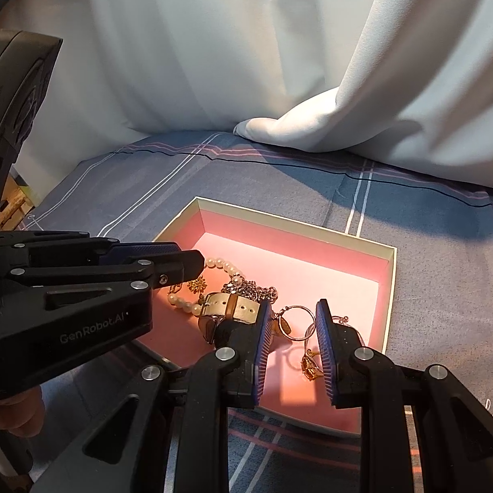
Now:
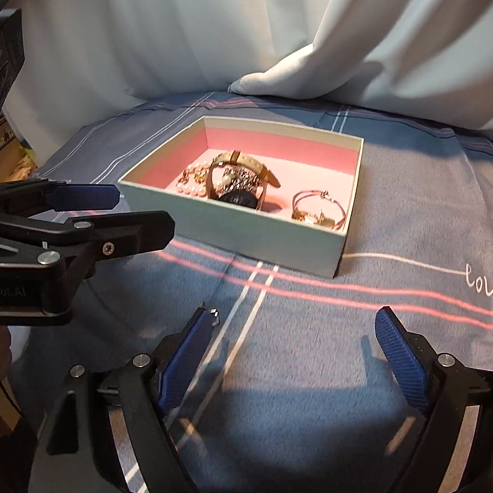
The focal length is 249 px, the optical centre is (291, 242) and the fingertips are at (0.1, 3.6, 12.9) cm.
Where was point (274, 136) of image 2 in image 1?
[285, 234]
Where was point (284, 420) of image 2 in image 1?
out of view
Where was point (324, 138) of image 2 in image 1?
[347, 242]
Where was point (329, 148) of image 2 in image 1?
[354, 254]
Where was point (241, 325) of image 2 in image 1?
[247, 482]
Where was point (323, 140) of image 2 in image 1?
[347, 244]
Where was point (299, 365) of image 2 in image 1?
out of view
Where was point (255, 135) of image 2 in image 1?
[262, 229]
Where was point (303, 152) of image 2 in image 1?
[321, 254]
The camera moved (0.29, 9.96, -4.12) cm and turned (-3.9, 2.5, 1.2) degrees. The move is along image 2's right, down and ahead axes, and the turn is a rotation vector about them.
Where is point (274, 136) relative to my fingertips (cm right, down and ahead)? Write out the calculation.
In image 1: (285, 234)
Lens distortion: too large to triangulate
Depth by eye ≈ 27.0 cm
Right of the camera ≈ -2.0 cm
Down from the camera ≈ -12.3 cm
Offset = (right, down, depth) − fingertips = (-2.0, -12.3, 27.0) − (0.1, 3.6, 12.9) = (-2.1, -15.9, 14.1) cm
Would the fingertips close on that exact spot? no
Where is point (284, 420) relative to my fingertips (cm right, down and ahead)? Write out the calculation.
In image 1: out of view, so can't triangulate
Depth by eye ≈ 11.2 cm
Right of the camera ≈ -0.4 cm
Down from the camera ≈ 9.9 cm
Offset = (right, down, depth) − fingertips = (-0.4, 9.9, 11.2) − (0.1, 3.6, 12.9) = (-0.5, 6.3, -1.7) cm
Would the fingertips close on that exact spot? no
